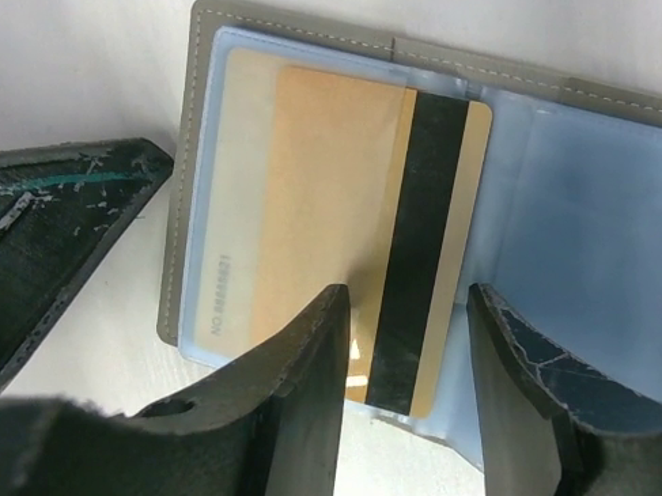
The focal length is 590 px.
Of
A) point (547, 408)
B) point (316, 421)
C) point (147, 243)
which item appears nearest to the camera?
point (547, 408)

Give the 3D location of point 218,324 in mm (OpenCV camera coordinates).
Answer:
(-32, 22, 180)

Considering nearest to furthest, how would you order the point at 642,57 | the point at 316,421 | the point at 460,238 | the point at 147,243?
the point at 316,421, the point at 642,57, the point at 460,238, the point at 147,243

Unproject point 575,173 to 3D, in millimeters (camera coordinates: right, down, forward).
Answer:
(57, -17, 130)

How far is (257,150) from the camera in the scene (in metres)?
0.162

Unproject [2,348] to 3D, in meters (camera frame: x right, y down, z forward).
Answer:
(-0.078, 0.024, 0.153)

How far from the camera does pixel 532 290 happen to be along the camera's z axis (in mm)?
141

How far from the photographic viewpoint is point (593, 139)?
0.417ft

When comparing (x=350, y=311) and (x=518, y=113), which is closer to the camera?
(x=518, y=113)

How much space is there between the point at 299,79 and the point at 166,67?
4.7 centimetres

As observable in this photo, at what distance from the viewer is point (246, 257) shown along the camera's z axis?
17.1 cm

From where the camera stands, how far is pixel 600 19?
0.123m

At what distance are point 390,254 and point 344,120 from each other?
3.6cm

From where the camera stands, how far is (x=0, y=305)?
6.03 inches

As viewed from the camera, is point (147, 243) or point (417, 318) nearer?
point (417, 318)

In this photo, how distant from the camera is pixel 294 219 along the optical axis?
16.1cm

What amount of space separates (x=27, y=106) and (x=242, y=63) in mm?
86

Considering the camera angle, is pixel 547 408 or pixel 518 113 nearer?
pixel 547 408

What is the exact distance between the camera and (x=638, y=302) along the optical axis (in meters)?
0.131

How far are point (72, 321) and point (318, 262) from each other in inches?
4.15

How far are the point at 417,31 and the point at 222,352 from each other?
0.351ft

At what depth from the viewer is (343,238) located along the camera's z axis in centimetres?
15.6

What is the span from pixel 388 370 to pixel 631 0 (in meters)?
0.109
